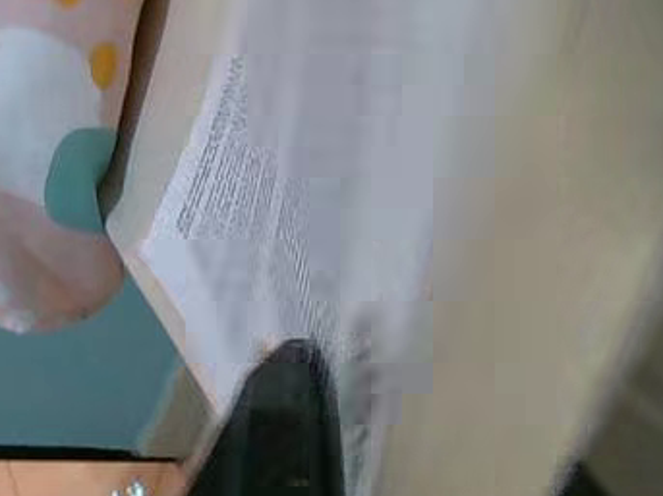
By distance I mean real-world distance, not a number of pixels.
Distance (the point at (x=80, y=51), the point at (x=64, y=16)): 14 millimetres
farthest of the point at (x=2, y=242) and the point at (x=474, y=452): the point at (x=2, y=242)
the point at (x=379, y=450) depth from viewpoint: 75 millimetres
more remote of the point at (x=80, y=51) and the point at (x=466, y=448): the point at (x=80, y=51)
